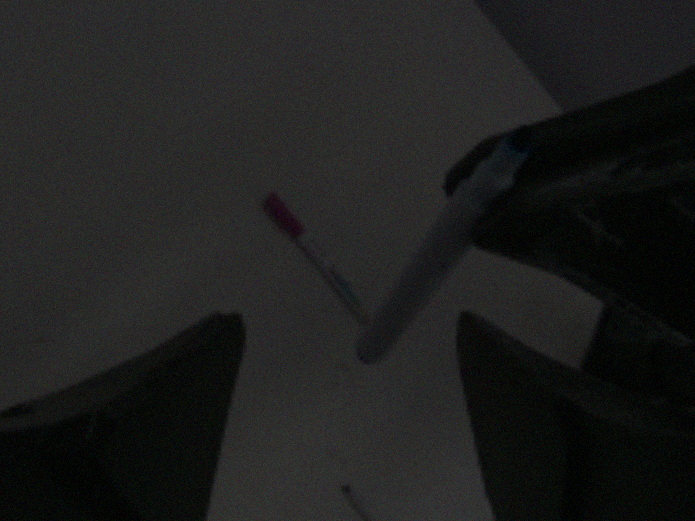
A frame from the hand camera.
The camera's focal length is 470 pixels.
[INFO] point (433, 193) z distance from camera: 48.0 centimetres
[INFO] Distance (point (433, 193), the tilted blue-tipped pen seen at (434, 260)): 40.2 centimetres
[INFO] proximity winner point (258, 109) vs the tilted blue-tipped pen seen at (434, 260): the tilted blue-tipped pen seen at (434, 260)
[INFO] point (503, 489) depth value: 10.2 centimetres
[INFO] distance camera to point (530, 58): 66.1 centimetres
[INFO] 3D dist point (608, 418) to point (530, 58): 70.3 centimetres
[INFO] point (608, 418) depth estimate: 6.9 centimetres
